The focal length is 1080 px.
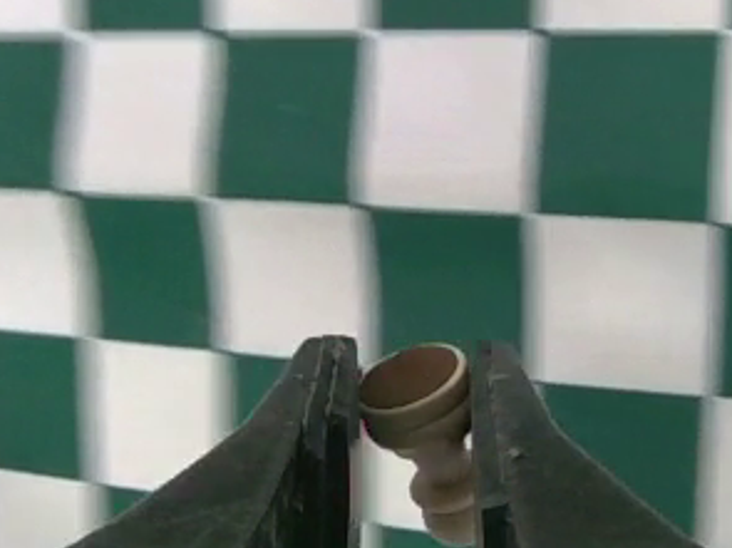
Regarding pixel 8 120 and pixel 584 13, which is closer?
pixel 584 13

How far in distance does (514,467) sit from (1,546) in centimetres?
22.9

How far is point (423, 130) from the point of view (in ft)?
0.738

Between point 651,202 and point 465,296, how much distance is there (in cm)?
4.4

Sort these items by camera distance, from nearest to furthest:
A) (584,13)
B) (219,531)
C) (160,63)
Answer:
(219,531) < (584,13) < (160,63)

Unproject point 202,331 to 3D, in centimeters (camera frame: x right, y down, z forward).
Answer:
(-3.7, 1.3, 25.5)

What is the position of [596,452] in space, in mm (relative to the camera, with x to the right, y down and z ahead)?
(49, 37, 224)

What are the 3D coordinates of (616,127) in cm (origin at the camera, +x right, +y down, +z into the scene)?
(5.0, -2.9, 21.0)

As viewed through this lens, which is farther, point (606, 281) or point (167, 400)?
point (167, 400)

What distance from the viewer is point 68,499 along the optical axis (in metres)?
0.280

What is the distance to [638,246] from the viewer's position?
0.212 meters

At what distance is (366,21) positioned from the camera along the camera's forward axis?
22.5 cm

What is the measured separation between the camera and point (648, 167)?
0.209 meters

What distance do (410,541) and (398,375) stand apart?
114mm

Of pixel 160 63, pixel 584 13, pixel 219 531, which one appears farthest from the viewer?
pixel 160 63

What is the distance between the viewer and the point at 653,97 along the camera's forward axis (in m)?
0.206

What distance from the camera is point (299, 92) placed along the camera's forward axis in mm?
234

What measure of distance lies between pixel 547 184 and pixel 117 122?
4.00 inches

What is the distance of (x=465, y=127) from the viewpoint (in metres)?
0.221

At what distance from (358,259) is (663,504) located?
8.3cm

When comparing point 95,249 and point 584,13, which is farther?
point 95,249

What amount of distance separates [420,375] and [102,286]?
0.140m

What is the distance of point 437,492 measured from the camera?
0.138m
